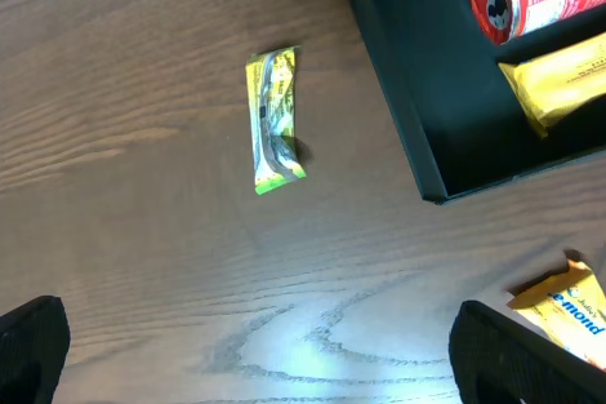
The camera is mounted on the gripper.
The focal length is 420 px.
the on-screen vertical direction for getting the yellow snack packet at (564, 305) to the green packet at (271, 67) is up
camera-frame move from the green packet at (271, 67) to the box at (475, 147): 163 millimetres to the right, 67 millimetres down and 13 millimetres back
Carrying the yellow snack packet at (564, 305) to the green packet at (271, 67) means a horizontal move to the left in the frame.
